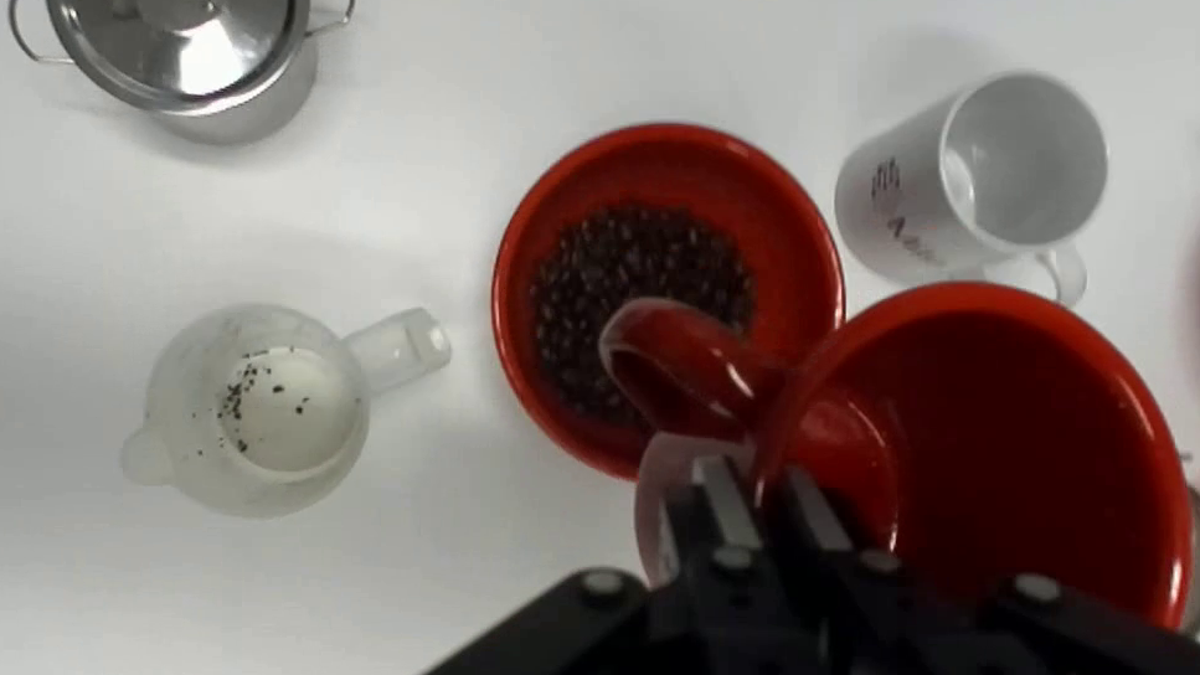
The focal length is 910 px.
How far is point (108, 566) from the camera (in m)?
0.420
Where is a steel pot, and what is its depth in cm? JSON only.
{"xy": [190, 41], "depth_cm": 35.5}
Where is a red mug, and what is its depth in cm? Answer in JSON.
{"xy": [962, 410], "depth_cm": 20.9}
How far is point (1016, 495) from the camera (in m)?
0.202
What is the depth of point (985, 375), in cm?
19.7
